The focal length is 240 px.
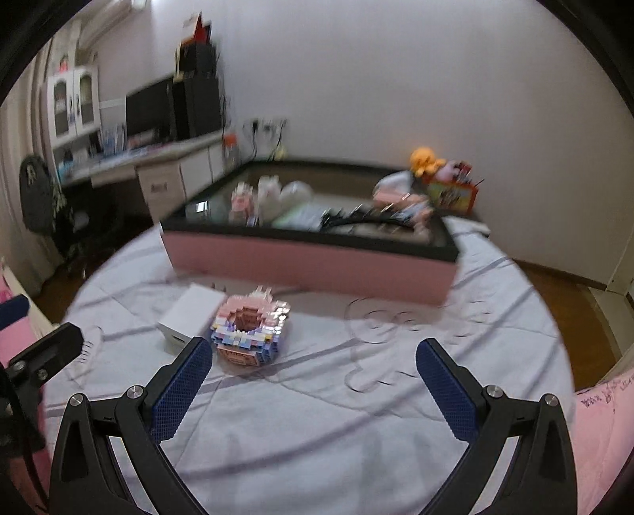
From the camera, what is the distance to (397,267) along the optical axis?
7.05 inches

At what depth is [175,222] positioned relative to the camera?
19.7 cm

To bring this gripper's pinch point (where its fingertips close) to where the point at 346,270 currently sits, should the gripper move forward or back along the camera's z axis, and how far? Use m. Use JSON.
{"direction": "forward", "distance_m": 0.062}

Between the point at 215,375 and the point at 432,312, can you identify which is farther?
the point at 432,312

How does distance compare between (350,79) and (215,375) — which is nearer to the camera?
(215,375)

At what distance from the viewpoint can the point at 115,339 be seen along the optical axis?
151 millimetres

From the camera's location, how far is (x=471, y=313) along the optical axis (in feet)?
0.587

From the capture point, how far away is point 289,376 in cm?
14.4

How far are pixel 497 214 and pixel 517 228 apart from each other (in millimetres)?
213

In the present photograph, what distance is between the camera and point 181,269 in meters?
0.226

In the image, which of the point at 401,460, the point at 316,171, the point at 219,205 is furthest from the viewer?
the point at 316,171

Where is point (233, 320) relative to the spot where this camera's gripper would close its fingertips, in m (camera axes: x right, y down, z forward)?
(-0.054, -0.003, 0.029)

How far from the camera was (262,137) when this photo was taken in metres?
1.230

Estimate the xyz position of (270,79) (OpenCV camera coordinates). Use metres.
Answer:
(-0.228, -1.044, 1.012)

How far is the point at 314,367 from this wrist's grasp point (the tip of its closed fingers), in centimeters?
3.3

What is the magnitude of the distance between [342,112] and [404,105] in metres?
0.334

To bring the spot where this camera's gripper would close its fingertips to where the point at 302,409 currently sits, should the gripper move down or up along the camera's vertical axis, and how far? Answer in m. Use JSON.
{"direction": "down", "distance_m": 0.044}

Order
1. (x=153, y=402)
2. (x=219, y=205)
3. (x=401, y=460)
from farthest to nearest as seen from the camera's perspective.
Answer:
(x=219, y=205) > (x=401, y=460) > (x=153, y=402)

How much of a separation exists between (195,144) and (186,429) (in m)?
1.197

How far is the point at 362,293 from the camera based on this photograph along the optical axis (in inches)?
7.92

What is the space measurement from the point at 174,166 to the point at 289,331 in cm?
105.1

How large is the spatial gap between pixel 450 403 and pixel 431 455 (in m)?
0.064

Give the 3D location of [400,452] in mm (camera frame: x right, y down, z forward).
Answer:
(49, 100, 101)

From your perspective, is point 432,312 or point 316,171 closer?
point 432,312

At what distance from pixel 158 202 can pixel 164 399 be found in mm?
1242

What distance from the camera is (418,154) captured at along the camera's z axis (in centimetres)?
102.2

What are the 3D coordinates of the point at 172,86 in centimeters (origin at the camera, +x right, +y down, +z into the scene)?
(-69.0, -91.3, 79.7)
